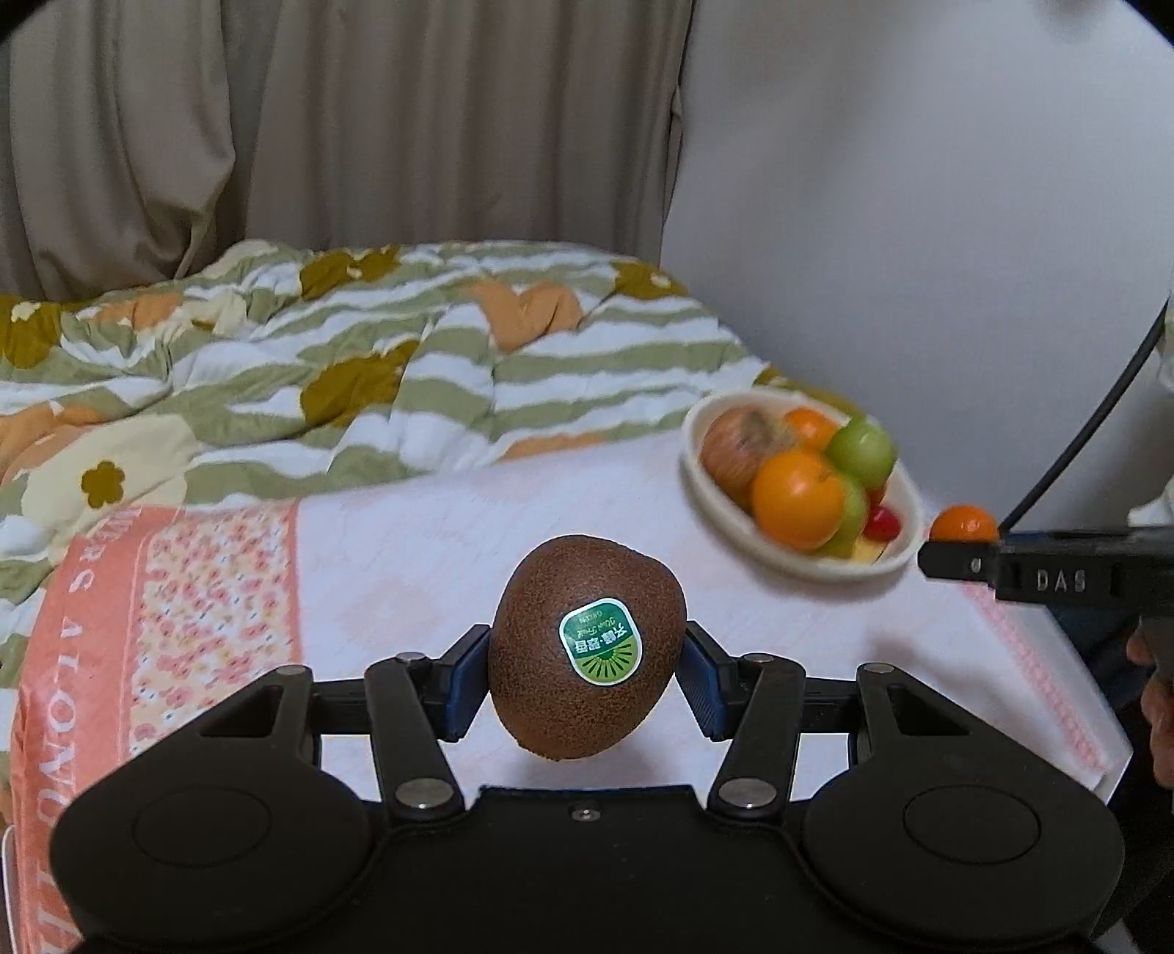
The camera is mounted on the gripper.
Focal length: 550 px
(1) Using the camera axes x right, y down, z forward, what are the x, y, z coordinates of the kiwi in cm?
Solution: (0.0, 2.6, 12.7)
